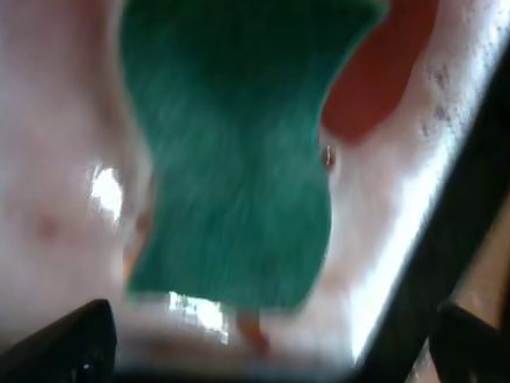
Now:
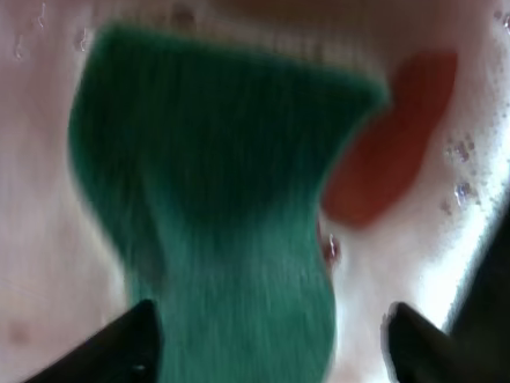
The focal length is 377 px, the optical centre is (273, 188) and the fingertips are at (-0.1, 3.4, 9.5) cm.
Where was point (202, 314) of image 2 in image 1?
[222, 199]
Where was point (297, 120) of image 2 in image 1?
[311, 34]
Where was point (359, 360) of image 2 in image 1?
[345, 267]
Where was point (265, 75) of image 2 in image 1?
out of view
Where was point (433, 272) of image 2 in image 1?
[410, 185]
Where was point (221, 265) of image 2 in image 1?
[241, 157]
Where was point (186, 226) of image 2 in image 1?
[216, 117]
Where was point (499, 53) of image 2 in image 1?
out of view
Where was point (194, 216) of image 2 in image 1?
[224, 109]
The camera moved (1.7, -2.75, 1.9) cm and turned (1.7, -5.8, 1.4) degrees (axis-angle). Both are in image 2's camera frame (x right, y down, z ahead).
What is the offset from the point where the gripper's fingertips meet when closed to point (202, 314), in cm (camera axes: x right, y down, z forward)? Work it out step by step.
Match in image 1: (222, 199)
Lens distortion: small
With the camera's turn undone = (222, 199) rotated by (-1.7, 5.8, -1.4) degrees = (261, 211)
Parallax in y = 211 - 314 = -103 px
Pixels from centre = 211 - 188 = 23 px
Depth = (focal length * move down - pixels from centre * move ahead) / parallax = (377 * (-2.75) - 23 * 1.9) / (-103) = (-1036.75 - 43.7) / (-103) = -1080.45 / (-103) = 10.5 cm
Right of the camera = (x - centre x) * depth / focal length = (202 - 273) * 10.5 / 377 = -2.0 cm
Down from the camera = (y - centre y) * depth / focal length = (314 - 188) * 10.5 / 377 = 3.5 cm
From the fingertips = (right, down, depth) - fingertips = (-2.0, 3.5, 10.5) - (-0.1, 3.4, 9.5) = (-1.9, 0.1, 1.0) cm
Would closing now pinch that exact spot? maybe
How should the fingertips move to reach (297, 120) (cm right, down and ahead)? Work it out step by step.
Match in image 1: (311, 34)
Lens distortion: small
With the camera's turn undone = (311, 34) rotated by (-1.7, 5.8, -1.4) degrees = (346, 43)
Parallax in y = 43 - 120 = -77 px
Pixels from centre = 43 - 188 = -145 px
Depth = (focal length * move down - pixels from centre * move ahead) / parallax = (377 * (-2.75) - (-145) * 1.9) / (-77) = (-1036.75 - (-275.5)) / (-77) = -761.25 / (-77) = 9.9 cm
Right of the camera = (x - centre x) * depth / focal length = (297 - 273) * 9.9 / 377 = 0.6 cm
Down from the camera = (y - centre y) * depth / focal length = (120 - 188) * 9.9 / 377 = -1.8 cm
From the fingertips = (right, down, depth) - fingertips = (0.6, -1.8, 9.9) - (-0.1, 3.4, 9.5) = (0.7, -5.2, 0.4) cm
Would closing now pinch that exact spot? no
